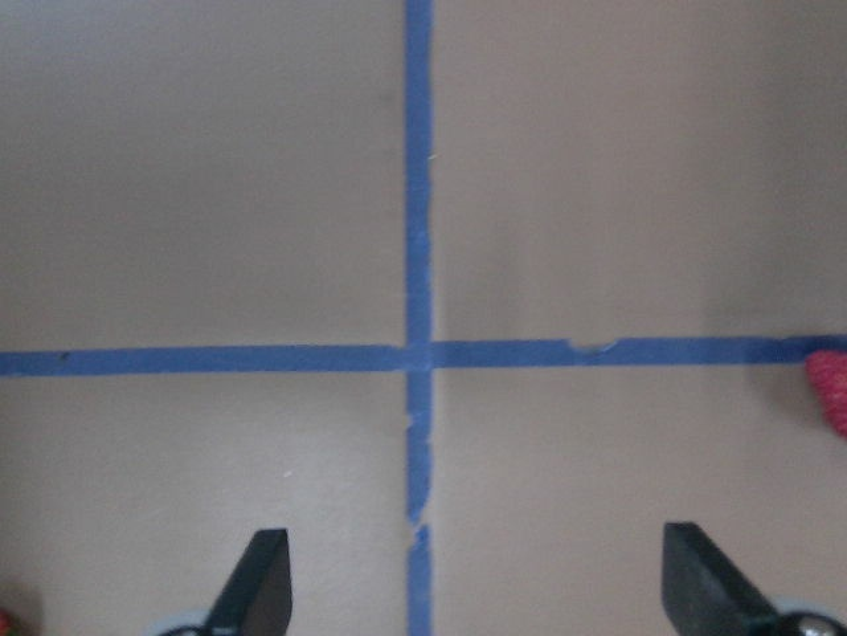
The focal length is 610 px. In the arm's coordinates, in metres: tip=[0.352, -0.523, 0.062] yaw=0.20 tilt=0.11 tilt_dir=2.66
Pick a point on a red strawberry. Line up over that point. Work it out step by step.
Red strawberry: at (825, 365)
Where the gripper would land: (476, 469)
Error right in the image: about 0.115 m
Error up in the image: about 0.039 m
Image right, in the arm's axes = (cos(yaw), sin(yaw)) = (cos(0.20), sin(0.20)) = (0.980, 0.199)
Image up, in the arm's axes = (-sin(yaw), cos(yaw)) = (-0.199, 0.980)
Move = error right * image right + error up * image up = 0.115 * (0.980, 0.199) + 0.039 * (-0.199, 0.980) = (0.105, 0.061) m
New position = tip + move = (0.352, -0.523) + (0.105, 0.061) = (0.457, -0.462) m
Distance to move = sqrt(0.105^2 + 0.061^2) = 0.121 m
Lined up to begin with (within 0.02 m)? 0.121 >= 0.02, so no
